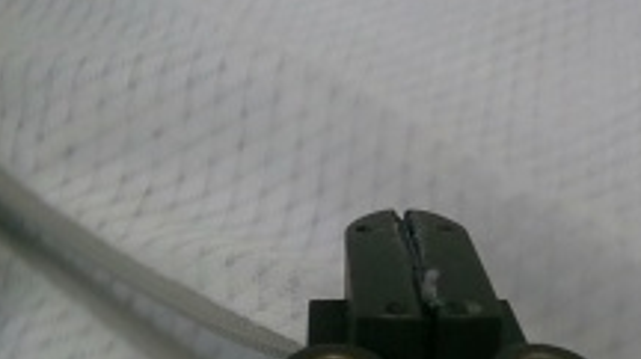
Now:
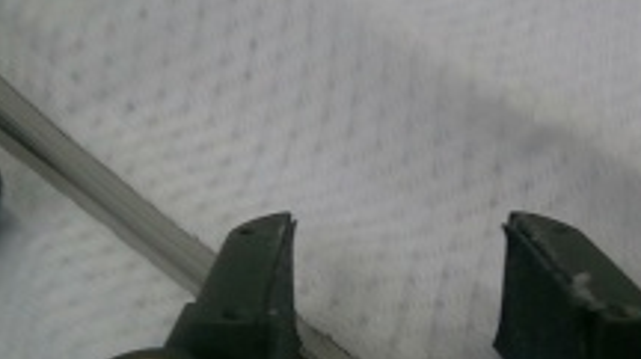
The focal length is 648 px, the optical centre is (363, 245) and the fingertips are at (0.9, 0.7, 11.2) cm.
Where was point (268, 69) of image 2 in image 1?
[235, 125]
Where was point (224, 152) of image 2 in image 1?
[194, 209]
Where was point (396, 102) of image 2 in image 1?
[364, 161]
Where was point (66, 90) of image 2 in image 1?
[33, 150]
